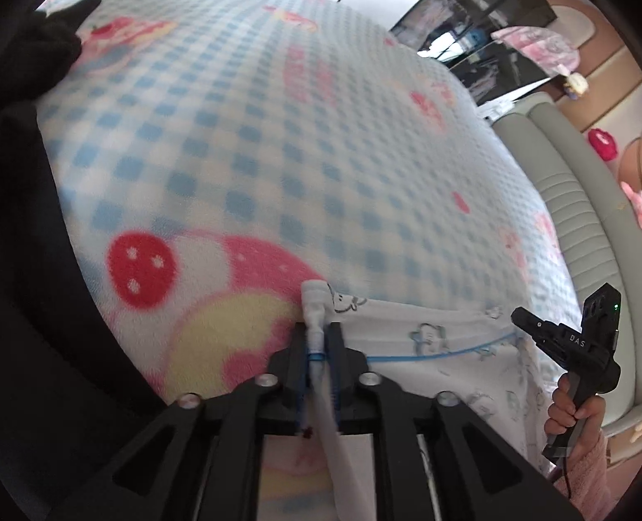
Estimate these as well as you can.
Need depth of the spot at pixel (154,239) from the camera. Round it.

9 centimeters

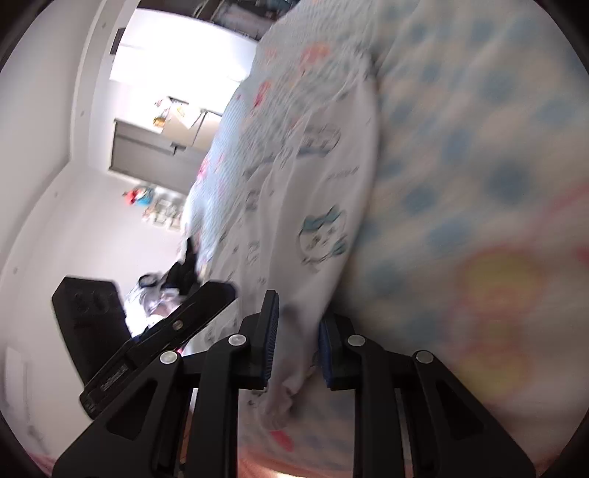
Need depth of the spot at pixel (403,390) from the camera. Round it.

6 centimeters

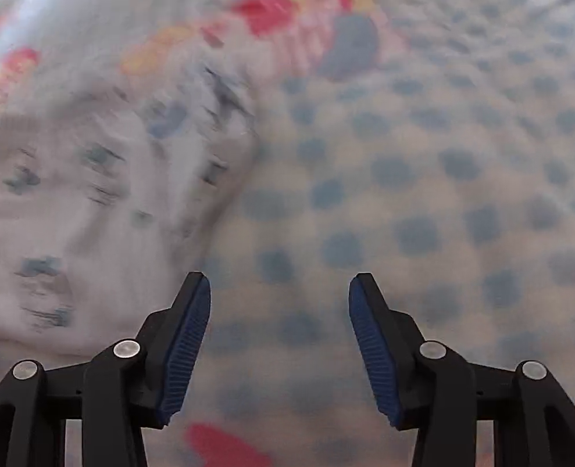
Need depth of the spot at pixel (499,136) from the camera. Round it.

14 centimeters

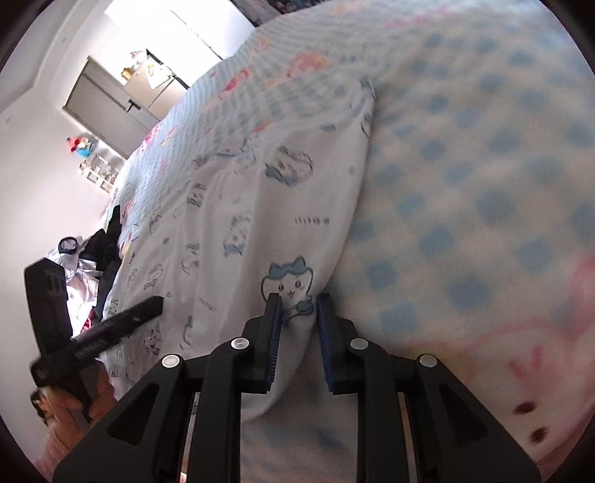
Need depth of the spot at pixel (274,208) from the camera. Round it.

15 centimeters

